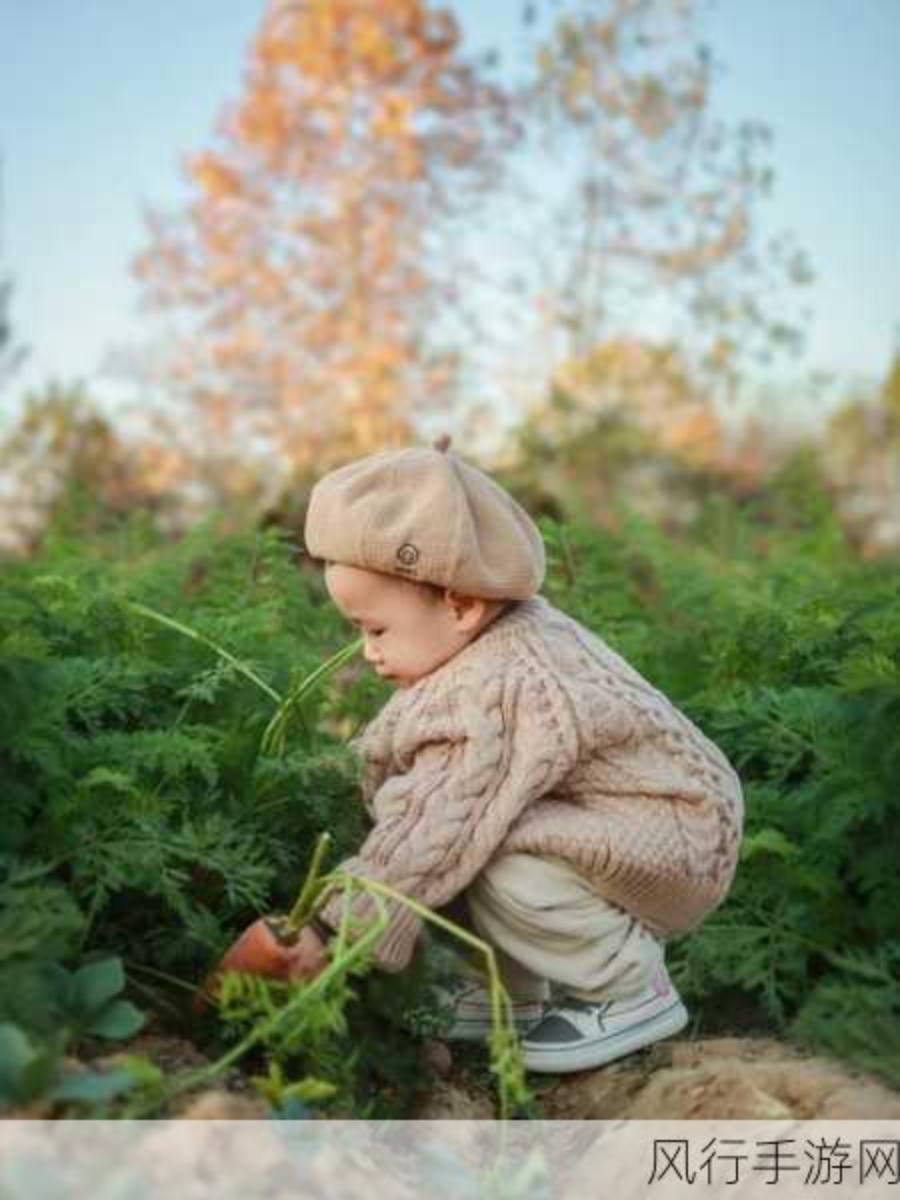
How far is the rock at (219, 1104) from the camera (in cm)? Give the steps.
Edges: (172, 1115), (267, 1114)
Physical size ≈ 14.4 cm
Size in the image = √((267 − 172)² + (1115 − 1114)²) = 95 px
Focal length ≈ 1520 px
Depth = focal length × physical size ÷ size in the image = 1520 × 14.4 ÷ 95 = 230.4 cm
